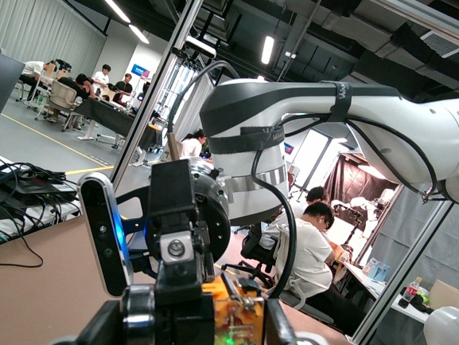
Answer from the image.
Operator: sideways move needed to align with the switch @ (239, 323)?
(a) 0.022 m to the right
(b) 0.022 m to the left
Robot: (a)
